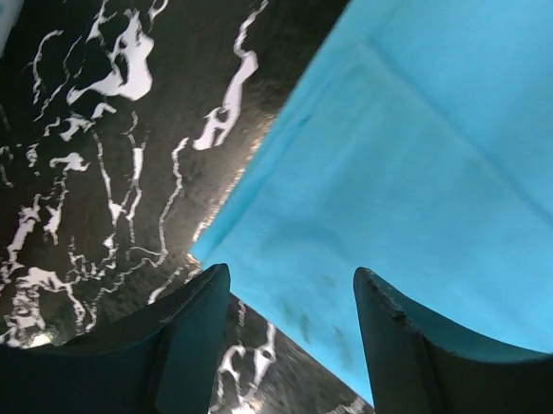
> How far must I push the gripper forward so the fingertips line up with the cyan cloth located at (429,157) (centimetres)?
5.0 cm
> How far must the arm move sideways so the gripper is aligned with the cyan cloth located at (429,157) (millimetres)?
Right by 61 mm
